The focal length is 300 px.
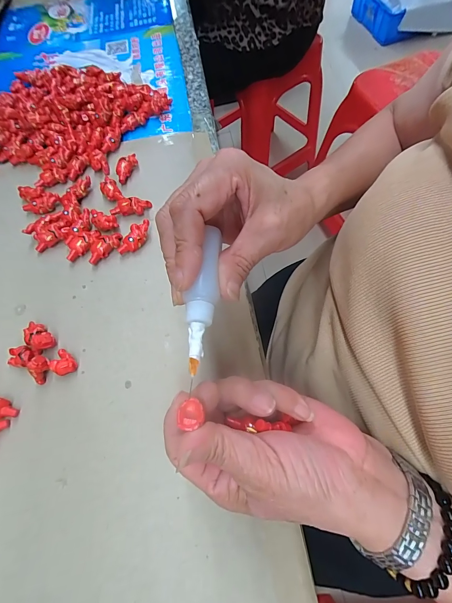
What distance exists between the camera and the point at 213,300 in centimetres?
17.8

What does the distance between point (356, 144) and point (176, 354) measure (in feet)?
0.906

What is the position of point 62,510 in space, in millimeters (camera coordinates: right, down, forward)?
(-119, 151, 217)

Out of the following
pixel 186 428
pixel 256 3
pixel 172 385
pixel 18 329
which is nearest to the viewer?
pixel 186 428

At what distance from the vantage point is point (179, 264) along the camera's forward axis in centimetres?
16.9

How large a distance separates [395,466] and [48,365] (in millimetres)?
269

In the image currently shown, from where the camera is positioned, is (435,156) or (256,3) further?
(256,3)

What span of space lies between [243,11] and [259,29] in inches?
2.06

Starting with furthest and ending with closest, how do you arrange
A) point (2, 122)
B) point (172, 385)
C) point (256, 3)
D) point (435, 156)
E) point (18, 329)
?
point (256, 3) > point (2, 122) > point (18, 329) > point (172, 385) > point (435, 156)

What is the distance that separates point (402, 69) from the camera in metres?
0.791

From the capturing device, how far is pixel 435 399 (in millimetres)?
185

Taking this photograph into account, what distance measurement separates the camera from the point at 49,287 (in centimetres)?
29.4

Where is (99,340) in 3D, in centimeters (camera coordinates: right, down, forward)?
(-11.4, 3.6, 26.9)

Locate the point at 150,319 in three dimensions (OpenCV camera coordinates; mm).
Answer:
(-70, 16, 275)

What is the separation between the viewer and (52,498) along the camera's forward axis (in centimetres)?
22.1

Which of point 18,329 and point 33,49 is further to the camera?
point 33,49

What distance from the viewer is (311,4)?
0.718 meters

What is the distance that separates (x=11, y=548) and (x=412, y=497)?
0.269 m

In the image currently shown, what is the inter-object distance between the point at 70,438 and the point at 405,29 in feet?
7.328

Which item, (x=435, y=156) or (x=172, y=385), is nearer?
(x=435, y=156)

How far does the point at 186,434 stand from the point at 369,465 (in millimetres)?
108

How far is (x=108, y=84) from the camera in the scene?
40.3 cm

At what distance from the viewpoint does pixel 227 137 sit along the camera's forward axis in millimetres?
1376
